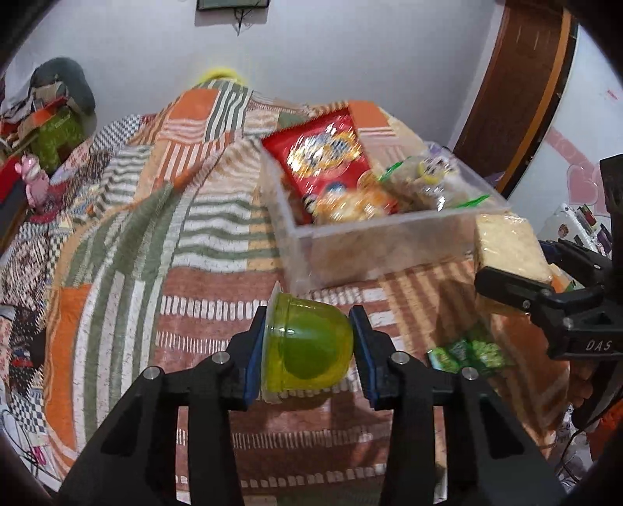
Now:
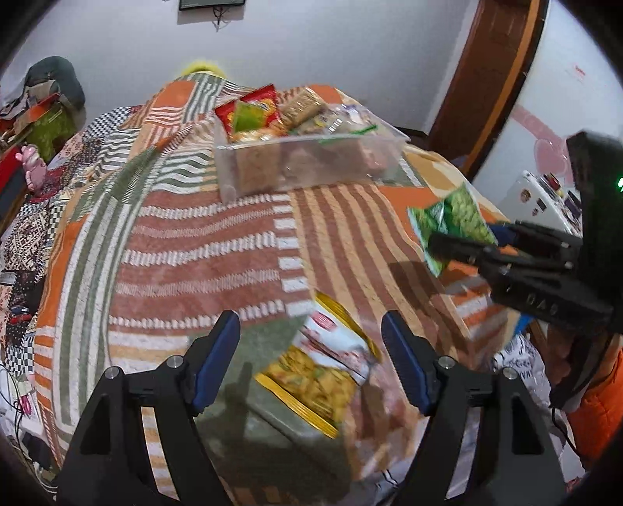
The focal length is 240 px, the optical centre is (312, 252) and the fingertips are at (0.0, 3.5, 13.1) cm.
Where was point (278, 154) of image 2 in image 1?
[382, 236]
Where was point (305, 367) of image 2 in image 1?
out of view
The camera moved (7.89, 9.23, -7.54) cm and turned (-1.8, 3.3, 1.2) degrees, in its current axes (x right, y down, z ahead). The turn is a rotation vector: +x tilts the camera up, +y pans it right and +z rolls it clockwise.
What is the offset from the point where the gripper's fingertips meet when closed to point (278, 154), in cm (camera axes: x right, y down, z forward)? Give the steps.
Match in image 1: (382, 236)
Lens distortion: small
Without the rotation = (382, 236) rotated by (1.8, -3.3, -1.2) degrees = (367, 227)
Shift in x = 367 - 278 = 89 px
Pixels from centre = 367 - 312 = 55 px
Depth = (focal length * move right - pixels from centre * move ahead) / shift = (240 * 7.89 - 55 * (-7.54)) / 89 = (1893.6 - (-414.7)) / 89 = 2308.3 / 89 = 25.9 cm
Right of the camera ~ -3.9 cm
Down from the camera ~ -11.3 cm
Offset = (right, down, depth) - fingertips = (-3.9, -11.3, 25.9) - (0.0, 3.5, 13.1) = (-3.9, -14.8, 12.8) cm
Between the fingers? no
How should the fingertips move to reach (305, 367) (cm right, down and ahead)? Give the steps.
Match in image 1: out of view, so can't triangulate
Depth by eye ~ 14.2 cm
Right of the camera ~ -0.5 cm
Down from the camera ~ 7.4 cm
Offset = (right, down, depth) - fingertips = (-0.5, 7.4, 14.2) - (0.0, 3.5, 13.1) = (-0.5, 3.9, 1.1) cm
Between the fingers? no
